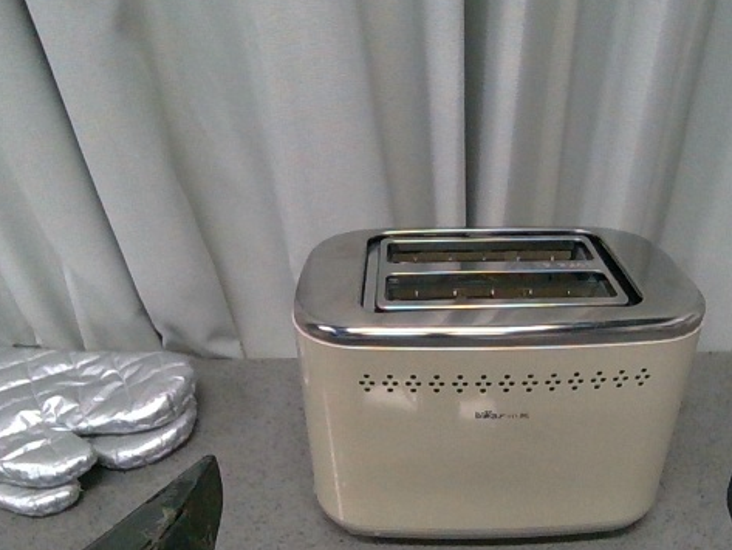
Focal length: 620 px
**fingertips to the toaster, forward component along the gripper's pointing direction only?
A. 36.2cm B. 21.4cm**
B.

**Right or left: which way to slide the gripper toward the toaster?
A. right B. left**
A.

